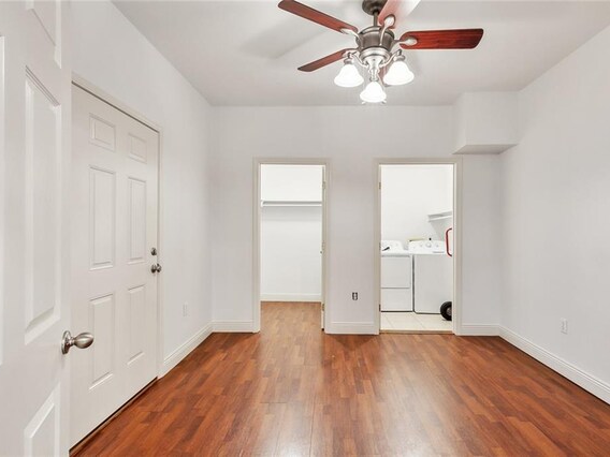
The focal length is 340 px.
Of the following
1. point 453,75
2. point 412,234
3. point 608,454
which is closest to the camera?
point 608,454

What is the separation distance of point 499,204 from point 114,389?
4.01m

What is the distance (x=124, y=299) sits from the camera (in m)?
2.30

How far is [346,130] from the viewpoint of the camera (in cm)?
391

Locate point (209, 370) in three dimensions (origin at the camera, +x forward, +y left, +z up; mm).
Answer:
(2903, 803, -1211)

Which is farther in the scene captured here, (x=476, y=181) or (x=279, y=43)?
(x=476, y=181)

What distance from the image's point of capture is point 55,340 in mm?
811

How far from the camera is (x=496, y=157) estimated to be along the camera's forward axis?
378 cm

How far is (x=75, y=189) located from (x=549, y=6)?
120 inches

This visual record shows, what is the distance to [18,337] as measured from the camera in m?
0.62

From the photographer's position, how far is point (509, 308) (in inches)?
140

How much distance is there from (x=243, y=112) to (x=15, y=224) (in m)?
3.64

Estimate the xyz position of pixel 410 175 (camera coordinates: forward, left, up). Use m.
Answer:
(5.88, -1.88, 0.94)

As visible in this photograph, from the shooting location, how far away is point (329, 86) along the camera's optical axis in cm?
334

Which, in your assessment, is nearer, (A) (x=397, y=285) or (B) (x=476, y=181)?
(B) (x=476, y=181)

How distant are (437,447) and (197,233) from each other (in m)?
2.80

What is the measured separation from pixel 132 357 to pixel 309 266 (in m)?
3.49

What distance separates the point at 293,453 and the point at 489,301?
2955 mm

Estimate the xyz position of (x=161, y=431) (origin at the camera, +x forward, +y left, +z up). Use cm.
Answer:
(203, 84, -120)

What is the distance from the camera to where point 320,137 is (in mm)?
3927

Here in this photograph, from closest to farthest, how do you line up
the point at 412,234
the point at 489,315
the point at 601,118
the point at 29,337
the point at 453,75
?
the point at 29,337
the point at 601,118
the point at 453,75
the point at 489,315
the point at 412,234

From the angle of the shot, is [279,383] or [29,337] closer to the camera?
[29,337]

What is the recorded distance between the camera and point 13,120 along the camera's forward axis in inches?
23.9
